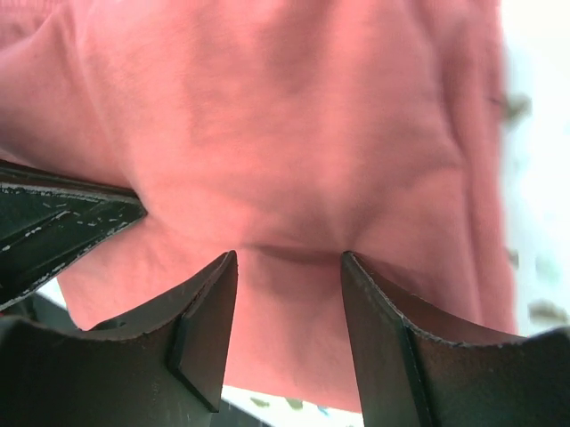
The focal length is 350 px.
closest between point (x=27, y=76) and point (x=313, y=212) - point (x=313, y=212)
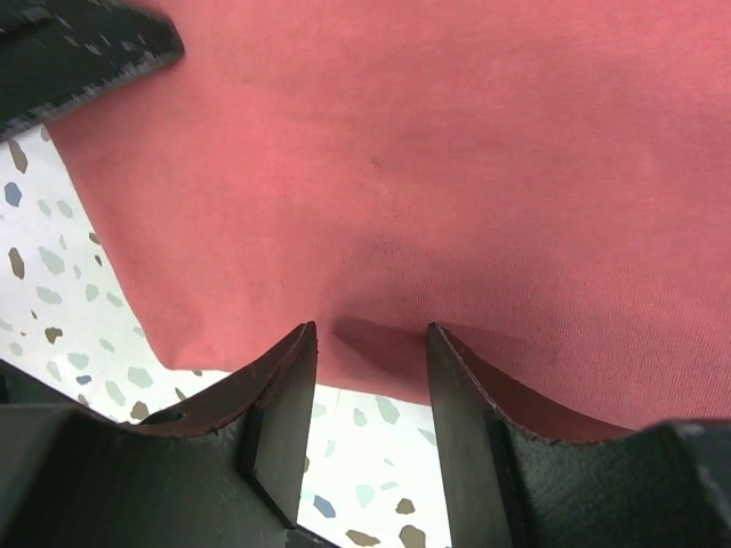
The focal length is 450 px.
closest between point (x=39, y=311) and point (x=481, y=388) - point (x=481, y=388)
